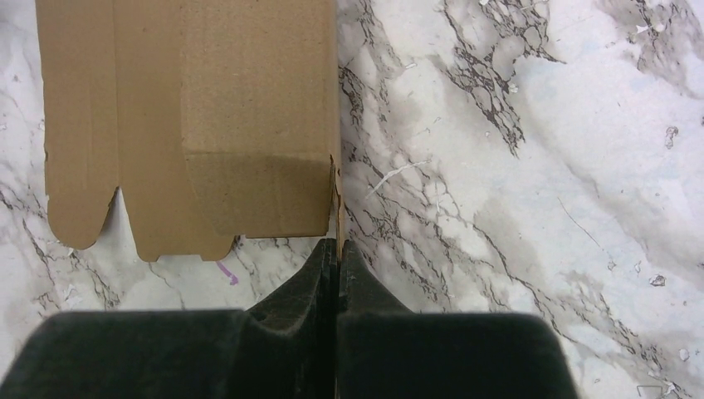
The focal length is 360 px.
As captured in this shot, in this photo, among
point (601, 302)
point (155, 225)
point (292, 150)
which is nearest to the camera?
point (292, 150)

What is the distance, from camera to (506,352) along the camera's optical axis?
1.21 inches

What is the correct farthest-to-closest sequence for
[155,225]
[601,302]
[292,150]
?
[155,225] → [601,302] → [292,150]

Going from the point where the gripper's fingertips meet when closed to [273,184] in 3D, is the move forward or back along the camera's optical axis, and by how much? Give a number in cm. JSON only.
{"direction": "back", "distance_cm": 2.6}

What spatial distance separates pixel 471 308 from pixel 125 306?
0.697 ft

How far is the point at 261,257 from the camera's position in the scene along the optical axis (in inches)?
8.55

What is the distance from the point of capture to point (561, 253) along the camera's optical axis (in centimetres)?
20.0

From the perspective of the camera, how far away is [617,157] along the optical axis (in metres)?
0.197

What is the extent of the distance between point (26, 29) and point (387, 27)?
0.772 ft

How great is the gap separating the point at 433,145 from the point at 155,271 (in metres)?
0.187

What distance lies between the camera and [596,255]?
198 mm

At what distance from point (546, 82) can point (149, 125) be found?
9.32 inches

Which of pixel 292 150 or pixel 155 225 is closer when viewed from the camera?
pixel 292 150

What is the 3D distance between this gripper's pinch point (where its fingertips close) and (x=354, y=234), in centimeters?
6.3

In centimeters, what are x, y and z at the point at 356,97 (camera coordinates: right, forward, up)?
(0.1, 21.2, 6.1)

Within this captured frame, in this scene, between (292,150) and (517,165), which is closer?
(292,150)

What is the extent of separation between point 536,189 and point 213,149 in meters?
0.172

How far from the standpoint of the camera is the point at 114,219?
0.227 meters

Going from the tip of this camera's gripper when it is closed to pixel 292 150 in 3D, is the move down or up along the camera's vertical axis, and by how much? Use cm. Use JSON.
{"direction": "up", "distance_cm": 3.5}

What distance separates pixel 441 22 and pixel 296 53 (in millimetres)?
128

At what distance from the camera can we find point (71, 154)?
0.228 meters

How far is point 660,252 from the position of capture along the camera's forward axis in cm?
19.5

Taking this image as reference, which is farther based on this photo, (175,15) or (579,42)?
(175,15)

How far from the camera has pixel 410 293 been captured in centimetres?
20.8

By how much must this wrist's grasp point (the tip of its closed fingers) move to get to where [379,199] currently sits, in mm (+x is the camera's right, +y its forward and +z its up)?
(20, 61, 20)

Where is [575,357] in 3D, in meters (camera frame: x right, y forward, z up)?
(0.123, 0.199, -0.087)

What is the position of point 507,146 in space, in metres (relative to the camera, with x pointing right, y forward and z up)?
(0.087, 0.203, 0.031)
